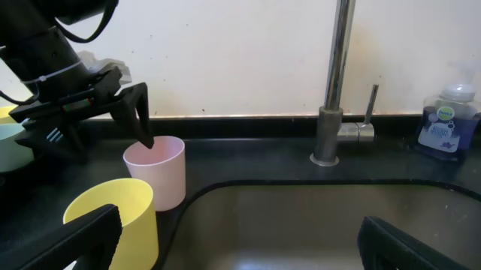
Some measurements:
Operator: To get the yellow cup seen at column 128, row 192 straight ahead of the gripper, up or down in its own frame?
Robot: Down.
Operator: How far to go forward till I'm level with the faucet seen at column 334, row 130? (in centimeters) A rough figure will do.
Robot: Around 28 centimeters.
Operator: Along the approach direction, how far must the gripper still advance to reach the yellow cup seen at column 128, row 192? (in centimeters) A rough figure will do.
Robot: Around 13 centimeters.
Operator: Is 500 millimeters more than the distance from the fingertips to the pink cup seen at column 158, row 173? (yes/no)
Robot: Yes.
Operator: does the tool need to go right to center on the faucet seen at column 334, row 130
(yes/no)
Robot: Yes.
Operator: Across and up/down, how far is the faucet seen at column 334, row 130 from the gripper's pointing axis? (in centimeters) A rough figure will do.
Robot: Right by 15 centimeters; down by 10 centimeters.
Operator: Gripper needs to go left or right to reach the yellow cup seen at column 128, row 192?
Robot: Left.
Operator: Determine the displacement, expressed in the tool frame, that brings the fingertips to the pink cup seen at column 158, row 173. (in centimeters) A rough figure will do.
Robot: Left by 10 centimeters; down by 10 centimeters; forward by 17 centimeters.
